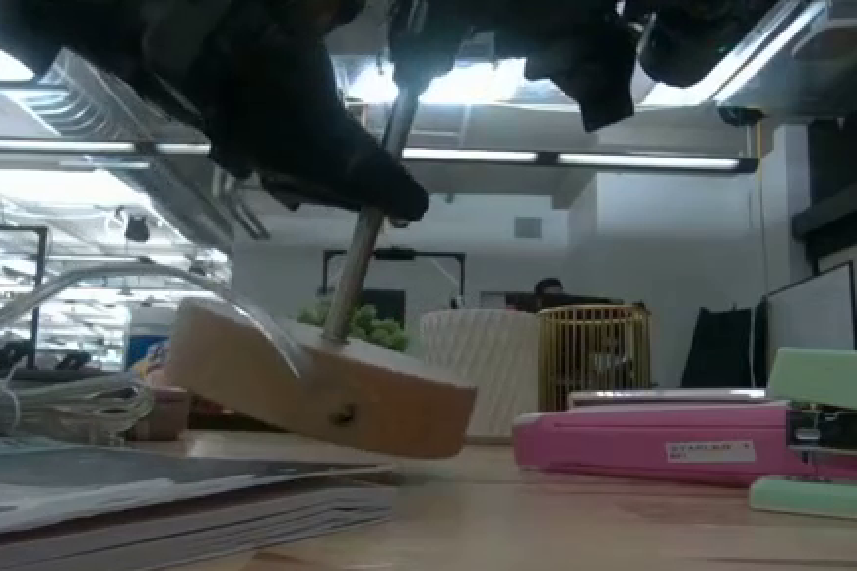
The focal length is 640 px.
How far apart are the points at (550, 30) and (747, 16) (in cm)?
13.5
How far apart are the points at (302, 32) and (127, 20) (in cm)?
7.9
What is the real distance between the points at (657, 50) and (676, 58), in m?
0.015
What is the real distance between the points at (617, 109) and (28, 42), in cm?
35.5
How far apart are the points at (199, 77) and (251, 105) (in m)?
0.051
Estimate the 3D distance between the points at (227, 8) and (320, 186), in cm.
8.5
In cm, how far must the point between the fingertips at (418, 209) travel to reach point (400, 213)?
1.1
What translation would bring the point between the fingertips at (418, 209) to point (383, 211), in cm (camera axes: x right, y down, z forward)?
-1.7, 0.0, 0.6
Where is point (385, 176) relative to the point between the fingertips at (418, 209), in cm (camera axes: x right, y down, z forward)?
-1.5, -1.2, -1.3
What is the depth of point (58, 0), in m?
0.285
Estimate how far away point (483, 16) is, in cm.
36.9
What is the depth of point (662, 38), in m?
0.415
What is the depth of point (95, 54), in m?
0.294
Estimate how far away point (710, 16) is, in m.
0.388
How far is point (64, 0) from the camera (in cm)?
28.4
